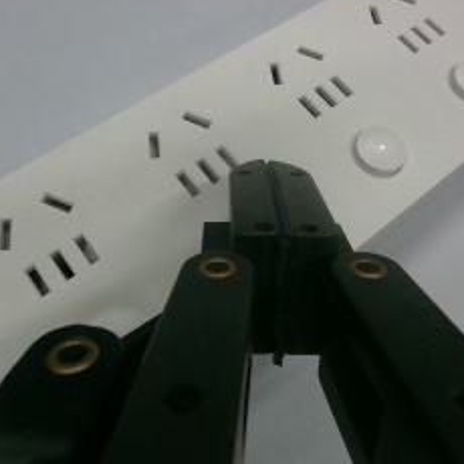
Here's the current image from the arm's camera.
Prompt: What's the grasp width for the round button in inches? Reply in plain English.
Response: Somewhere near 0.6 inches.

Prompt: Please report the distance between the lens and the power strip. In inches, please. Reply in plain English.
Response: Estimated at 4.4 inches.

